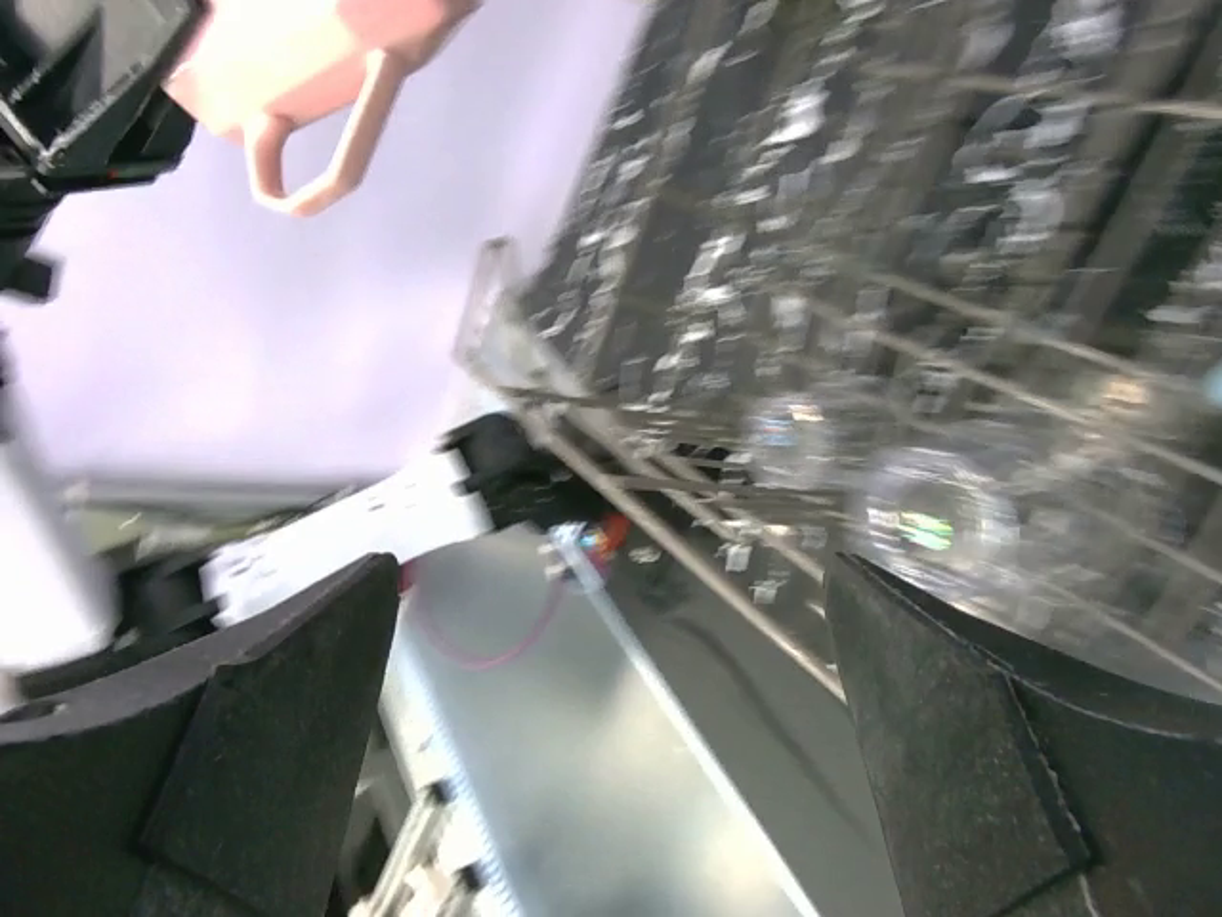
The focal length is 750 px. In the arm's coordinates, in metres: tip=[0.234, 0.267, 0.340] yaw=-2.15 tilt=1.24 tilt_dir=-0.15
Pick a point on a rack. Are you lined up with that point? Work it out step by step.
Rack: pixel (860, 230)
Going straight down, the gripper lands at: (1153, 574)
Offset right in the picture ≈ -0.137 m
Offset up in the picture ≈ 0.227 m
Picture right, in the arm's axes = (cos(yaw), sin(yaw)) = (cos(-2.15), sin(-2.15)) = (-0.547, -0.837)
Picture up, in the arm's axes = (-sin(yaw), cos(yaw)) = (0.837, -0.547)
Move = offset right × picture right + offset up × picture up = -0.137 × (-0.547, -0.837) + 0.227 × (0.837, -0.547) = (0.265, -0.010) m
New position = tip + move = (0.234, 0.267) + (0.265, -0.010) = (0.499, 0.257) m
Distance to move = √(0.265² + (-0.010)²) = 0.265 m
Lined up (within 0.02 m)? 0.265 ≥ 0.02, so no
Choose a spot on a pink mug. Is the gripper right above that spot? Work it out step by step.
Pink mug: pixel (308, 58)
Going straight down, the gripper lands at: (1153, 574)
Offset right in the picture ≈ -0.143 m
Offset up in the picture ≈ 0.189 m
Picture right, in the arm's axes = (cos(yaw), sin(yaw)) = (cos(-2.15), sin(-2.15)) = (-0.547, -0.837)
Picture up, in the arm's axes = (-sin(yaw), cos(yaw)) = (0.837, -0.547)
Move = offset right × picture right + offset up × picture up = -0.143 × (-0.547, -0.837) + 0.189 × (0.837, -0.547) = (0.236, 0.016) m
New position = tip + move = (0.234, 0.267) + (0.236, 0.016) = (0.470, 0.283) m
Distance to move = √(0.236² + 0.016²) = 0.237 m
Lined up (within 0.02 m)? 0.237 ≥ 0.02, so no
